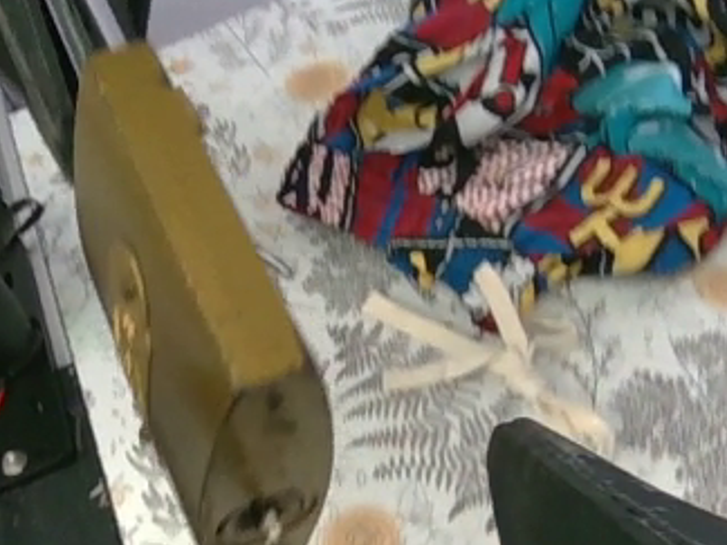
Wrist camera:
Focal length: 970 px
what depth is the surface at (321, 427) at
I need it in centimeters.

10.2 centimeters

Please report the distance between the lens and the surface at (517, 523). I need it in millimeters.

138 millimeters

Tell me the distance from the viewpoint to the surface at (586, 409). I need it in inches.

20.0 inches

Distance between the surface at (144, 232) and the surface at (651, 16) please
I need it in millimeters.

532 millimeters

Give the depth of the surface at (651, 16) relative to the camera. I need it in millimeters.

588 millimeters

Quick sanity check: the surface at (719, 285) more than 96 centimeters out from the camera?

No

